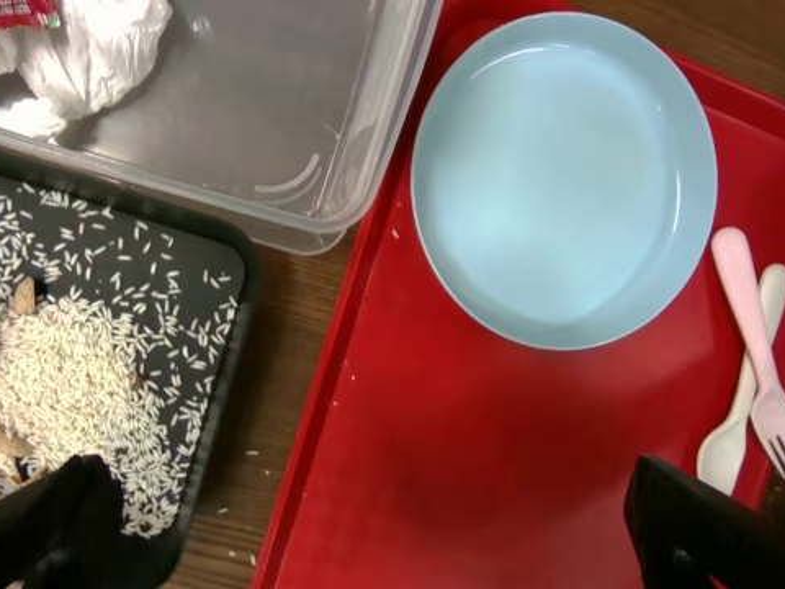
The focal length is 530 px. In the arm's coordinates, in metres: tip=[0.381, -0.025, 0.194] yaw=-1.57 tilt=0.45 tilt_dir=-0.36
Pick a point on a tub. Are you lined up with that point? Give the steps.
Tub: pixel (277, 98)
Where the gripper would land: (312, 341)
Error right in the picture ≈ -0.020 m
Error up in the picture ≈ 0.130 m
Picture right, in the arm's axes = (cos(yaw), sin(yaw)) = (cos(-1.57), sin(-1.57)) = (0.001, -1.000)
Picture up, in the arm's axes = (-sin(yaw), cos(yaw)) = (1.000, 0.001)
Move = error right × picture right + error up × picture up = -0.020 × (0.001, -1.000) + 0.130 × (1.000, 0.001) = (0.130, 0.020) m
New position = tip + move = (0.381, -0.025) + (0.130, 0.020) = (0.511, -0.005) m
Distance to move = √(0.130² + 0.020²) = 0.132 m
Lined up (within 0.02 m)? 0.132 ≥ 0.02, so no
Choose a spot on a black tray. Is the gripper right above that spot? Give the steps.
Black tray: pixel (97, 197)
Where the gripper would land: (312, 341)
Error right in the picture ≈ -0.109 m
Error up in the picture ≈ 0.075 m
Picture right, in the arm's axes = (cos(yaw), sin(yaw)) = (cos(-1.57), sin(-1.57)) = (0.001, -1.000)
Picture up, in the arm's axes = (-sin(yaw), cos(yaw)) = (1.000, 0.001)
Move = error right × picture right + error up × picture up = -0.109 × (0.001, -1.000) + 0.075 × (1.000, 0.001) = (0.075, 0.109) m
New position = tip + move = (0.381, -0.025) + (0.075, 0.109) = (0.456, 0.084) m
Distance to move = √(0.075² + 0.109²) = 0.132 m
Lined up (within 0.02 m)? 0.132 ≥ 0.02, so no
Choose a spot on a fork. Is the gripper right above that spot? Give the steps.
Fork: pixel (748, 329)
Where the gripper would land: (312, 341)
Error right in the picture ≈ 0.269 m
Error up in the picture ≈ 0.007 m
Picture right, in the arm's axes = (cos(yaw), sin(yaw)) = (cos(-1.57), sin(-1.57)) = (0.001, -1.000)
Picture up, in the arm's axes = (-sin(yaw), cos(yaw)) = (1.000, 0.001)
Move = error right × picture right + error up × picture up = 0.269 × (0.001, -1.000) + 0.007 × (1.000, 0.001) = (0.007, -0.269) m
New position = tip + move = (0.381, -0.025) + (0.007, -0.269) = (0.388, -0.294) m
Distance to move = √(0.007² + (-0.269)²) = 0.269 m
Lined up (within 0.02 m)? 0.269 ≥ 0.02, so no
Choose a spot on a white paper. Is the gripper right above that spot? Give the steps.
White paper: pixel (97, 51)
Where the gripper would land: (312, 341)
Error right in the picture ≈ -0.103 m
Error up in the picture ≈ 0.141 m
Picture right, in the arm's axes = (cos(yaw), sin(yaw)) = (cos(-1.57), sin(-1.57)) = (0.001, -1.000)
Picture up, in the arm's axes = (-sin(yaw), cos(yaw)) = (1.000, 0.001)
Move = error right × picture right + error up × picture up = -0.103 × (0.001, -1.000) + 0.141 × (1.000, 0.001) = (0.141, 0.103) m
New position = tip + move = (0.381, -0.025) + (0.141, 0.103) = (0.522, 0.078) m
Distance to move = √(0.141² + 0.103²) = 0.175 m
Lined up (within 0.02 m)? 0.175 ≥ 0.02, so no
